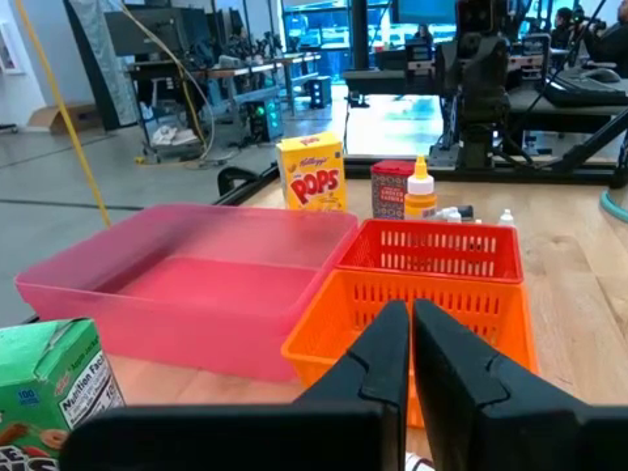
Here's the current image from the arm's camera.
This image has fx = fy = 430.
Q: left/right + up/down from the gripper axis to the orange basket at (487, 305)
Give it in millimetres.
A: Right by 81 mm; down by 102 mm.
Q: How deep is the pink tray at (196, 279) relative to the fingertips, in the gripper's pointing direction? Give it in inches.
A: ~12.6 in.
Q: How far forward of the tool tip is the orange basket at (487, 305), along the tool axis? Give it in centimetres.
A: ~19.0 cm.
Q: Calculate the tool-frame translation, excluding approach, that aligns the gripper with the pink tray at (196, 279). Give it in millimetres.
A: Left by 197 mm; down by 142 mm.
